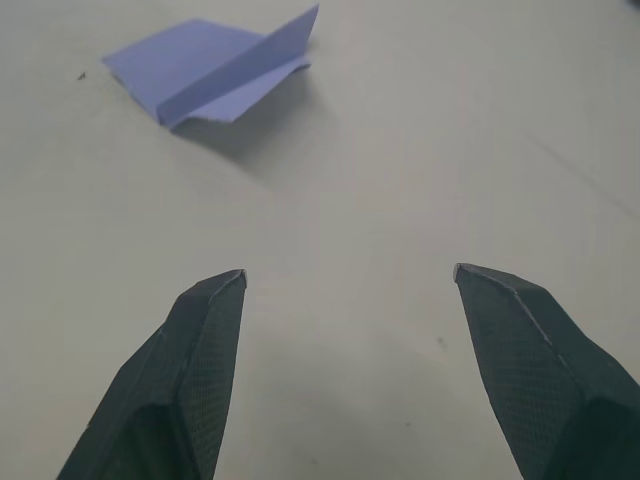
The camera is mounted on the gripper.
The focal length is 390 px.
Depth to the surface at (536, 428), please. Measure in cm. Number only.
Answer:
6.7
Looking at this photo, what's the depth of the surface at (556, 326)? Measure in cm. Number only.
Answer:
6.7
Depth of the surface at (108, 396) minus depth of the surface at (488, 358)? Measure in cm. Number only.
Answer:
-2.5
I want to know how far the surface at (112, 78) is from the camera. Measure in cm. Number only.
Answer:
24.0
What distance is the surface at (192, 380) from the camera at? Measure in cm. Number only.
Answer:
6.3
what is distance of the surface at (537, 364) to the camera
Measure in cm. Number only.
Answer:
6.7
